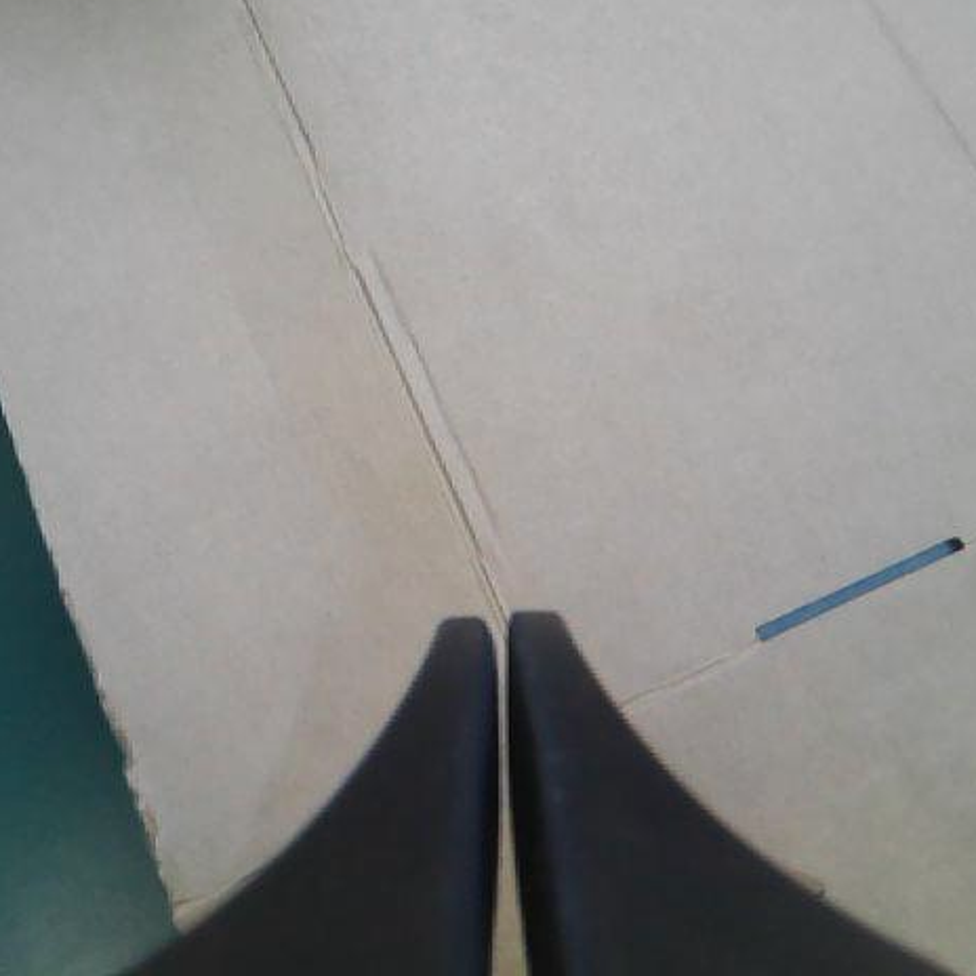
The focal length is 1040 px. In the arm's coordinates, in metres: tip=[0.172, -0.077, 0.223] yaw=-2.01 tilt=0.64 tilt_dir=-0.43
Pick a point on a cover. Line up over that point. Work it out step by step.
Cover: at (184, 430)
Where the gripper would land: (506, 706)
Gap right in the picture ~ -0.087 m
Gap up in the picture ~ 0.077 m
Picture right, in the arm's axes = (cos(yaw), sin(yaw)) = (cos(-2.01), sin(-2.01)) = (-0.425, -0.905)
Picture up, in the arm's axes = (-sin(yaw), cos(yaw)) = (0.905, -0.425)
Move = gap right * picture right + gap up * picture up = -0.087 * (-0.425, -0.905) + 0.077 * (0.905, -0.425) = (0.107, 0.046) m
New position = tip + move = (0.172, -0.077) + (0.107, 0.046) = (0.279, -0.031) m
Length of the move = sqrt(0.107**2 + 0.046**2) = 0.116 m
Lined up to begin with (within 0.02 m)? 0.116 >= 0.02, so no
